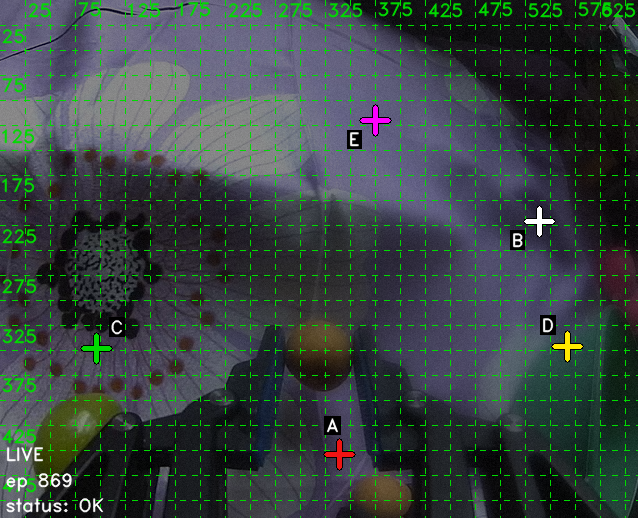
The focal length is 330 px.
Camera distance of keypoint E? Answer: 22.4 centimetres.
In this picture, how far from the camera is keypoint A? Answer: 13.0 centimetres.
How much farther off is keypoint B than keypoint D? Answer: 11.2 centimetres.
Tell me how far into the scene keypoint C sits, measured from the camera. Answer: 10.0 centimetres.
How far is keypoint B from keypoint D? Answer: 16.0 centimetres.
